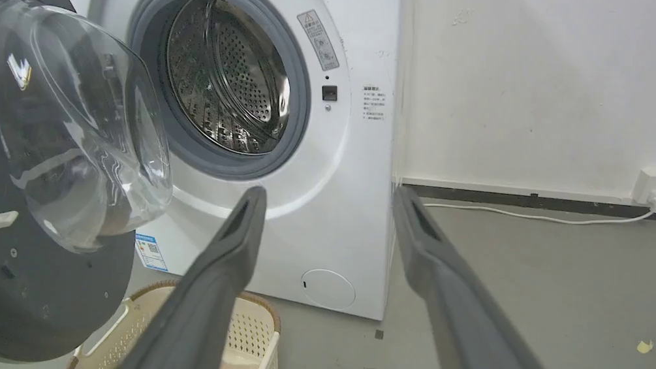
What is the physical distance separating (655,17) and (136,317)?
1.275m

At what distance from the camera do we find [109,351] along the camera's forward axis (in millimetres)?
522

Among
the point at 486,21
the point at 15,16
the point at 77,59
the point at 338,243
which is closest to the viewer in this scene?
the point at 15,16

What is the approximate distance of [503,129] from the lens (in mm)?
921

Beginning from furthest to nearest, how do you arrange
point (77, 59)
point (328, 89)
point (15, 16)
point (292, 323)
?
point (292, 323)
point (328, 89)
point (77, 59)
point (15, 16)

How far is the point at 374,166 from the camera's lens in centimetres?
48.3

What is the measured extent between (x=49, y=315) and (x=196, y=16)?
1.845 ft

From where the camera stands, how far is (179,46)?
611mm

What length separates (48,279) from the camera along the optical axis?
0.269 metres

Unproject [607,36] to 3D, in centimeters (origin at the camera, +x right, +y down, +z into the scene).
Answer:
(67.1, -35.4, 74.8)

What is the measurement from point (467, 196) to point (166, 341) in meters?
1.100

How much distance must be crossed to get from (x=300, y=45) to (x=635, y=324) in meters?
0.846

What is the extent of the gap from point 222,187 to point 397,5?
17.13 inches

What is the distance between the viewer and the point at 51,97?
291 millimetres

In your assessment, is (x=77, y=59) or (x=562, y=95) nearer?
(x=77, y=59)

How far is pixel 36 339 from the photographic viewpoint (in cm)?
25.6

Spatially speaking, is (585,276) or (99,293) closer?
(99,293)

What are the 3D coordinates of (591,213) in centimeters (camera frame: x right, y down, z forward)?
(78.6, 8.6, 95.6)

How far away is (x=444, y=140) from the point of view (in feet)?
3.232

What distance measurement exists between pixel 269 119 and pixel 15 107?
0.672 meters

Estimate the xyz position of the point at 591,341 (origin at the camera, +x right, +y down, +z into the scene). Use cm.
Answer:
(51.5, 30.8, 62.2)

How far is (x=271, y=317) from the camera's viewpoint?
0.534 metres

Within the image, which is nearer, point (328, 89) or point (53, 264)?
point (53, 264)
